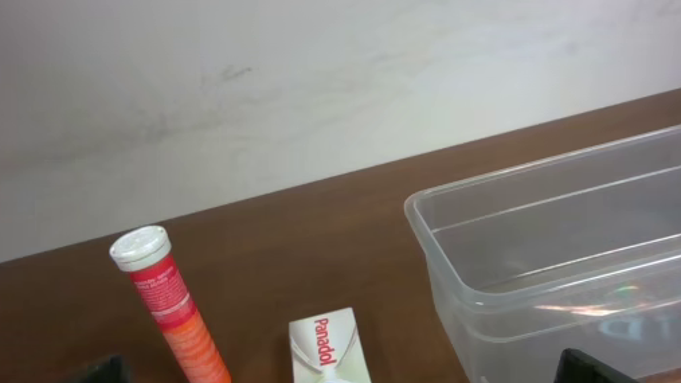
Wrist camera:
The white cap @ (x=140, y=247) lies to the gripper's left.
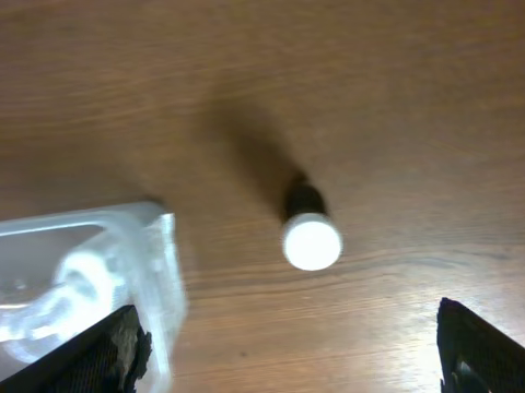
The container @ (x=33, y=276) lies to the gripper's left.
